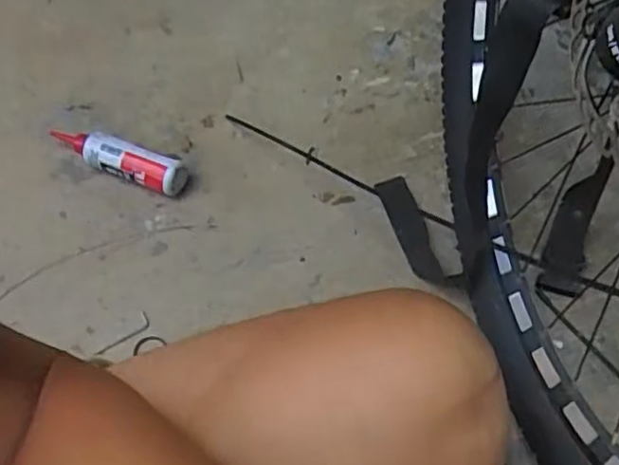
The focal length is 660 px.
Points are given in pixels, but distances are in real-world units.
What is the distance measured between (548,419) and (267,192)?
0.382m

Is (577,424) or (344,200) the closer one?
(577,424)

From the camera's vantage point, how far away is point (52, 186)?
0.776 meters

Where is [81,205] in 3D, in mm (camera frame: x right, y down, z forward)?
(-260, -31, 754)

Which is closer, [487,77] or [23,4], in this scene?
[487,77]

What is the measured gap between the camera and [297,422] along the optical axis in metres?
0.372

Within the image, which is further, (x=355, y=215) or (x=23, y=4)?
(x=23, y=4)

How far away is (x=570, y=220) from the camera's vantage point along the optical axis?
0.710m

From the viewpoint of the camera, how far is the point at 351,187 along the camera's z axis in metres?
0.740

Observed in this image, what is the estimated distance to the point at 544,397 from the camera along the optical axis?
55.9cm

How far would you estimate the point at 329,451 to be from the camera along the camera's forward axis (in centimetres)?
37.0

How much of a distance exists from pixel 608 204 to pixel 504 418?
1.225 feet

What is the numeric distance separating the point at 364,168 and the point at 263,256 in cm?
17.4

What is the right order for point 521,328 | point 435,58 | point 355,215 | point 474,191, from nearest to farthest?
point 521,328
point 474,191
point 355,215
point 435,58

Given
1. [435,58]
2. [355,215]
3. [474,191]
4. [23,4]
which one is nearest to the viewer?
[474,191]

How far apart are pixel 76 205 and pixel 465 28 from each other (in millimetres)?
464

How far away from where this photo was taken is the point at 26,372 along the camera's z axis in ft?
1.117

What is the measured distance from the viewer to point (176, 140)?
0.835 m

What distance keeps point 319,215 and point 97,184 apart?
26.2cm

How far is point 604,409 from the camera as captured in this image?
0.620 meters

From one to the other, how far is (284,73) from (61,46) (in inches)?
13.91

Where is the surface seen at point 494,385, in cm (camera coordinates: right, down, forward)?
(10.9, 9.0, 39.0)

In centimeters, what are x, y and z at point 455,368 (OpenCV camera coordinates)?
(8.2, 7.6, 37.2)
